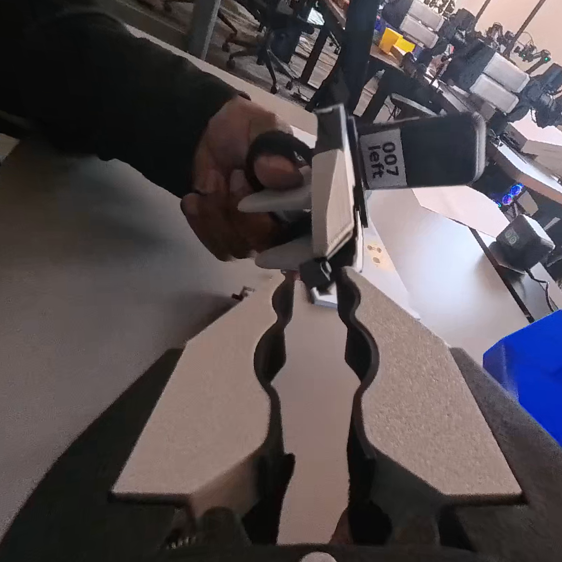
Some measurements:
(1) Range to the point at (425, 11), in centimeters?
Solution: 165.1 cm
(2) Find the depth of the point at (217, 272). I need it in centimeters.
Solution: 31.3 cm
(3) For this image, determine the depth of the point at (282, 28). I need it in centimeters.
Solution: 336.6 cm
